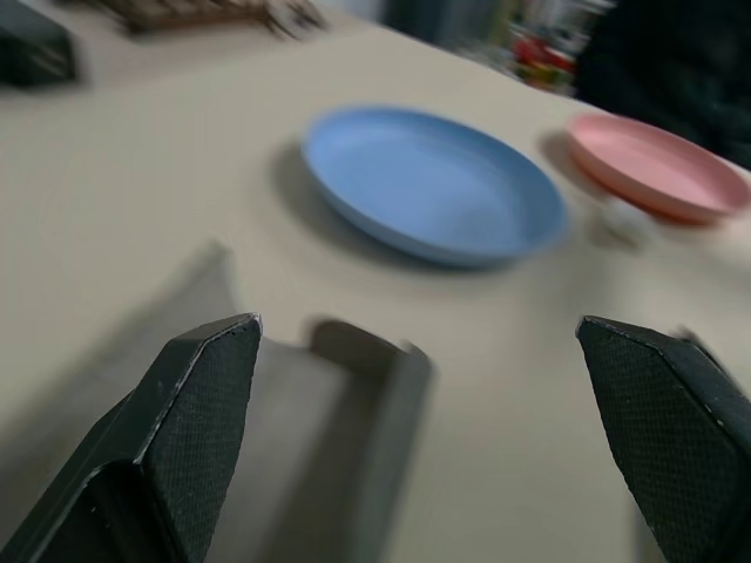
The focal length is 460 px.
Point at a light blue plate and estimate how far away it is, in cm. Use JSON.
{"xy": [488, 194], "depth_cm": 35.0}
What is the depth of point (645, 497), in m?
0.077
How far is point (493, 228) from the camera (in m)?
0.315
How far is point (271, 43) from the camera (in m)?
0.523
